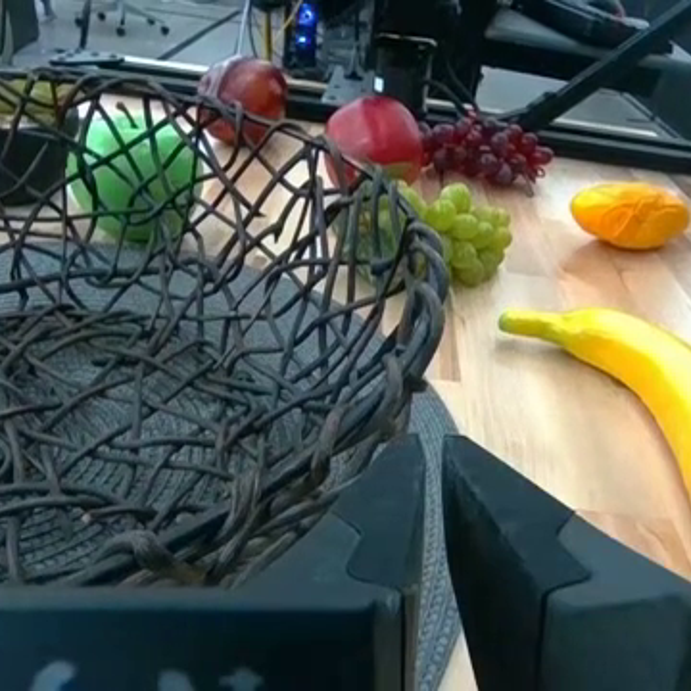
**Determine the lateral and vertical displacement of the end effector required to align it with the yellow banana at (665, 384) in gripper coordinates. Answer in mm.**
The gripper should go 114 millimetres right and 50 millimetres down.

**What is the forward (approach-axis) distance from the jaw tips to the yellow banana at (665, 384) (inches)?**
Something like 6.0 inches.

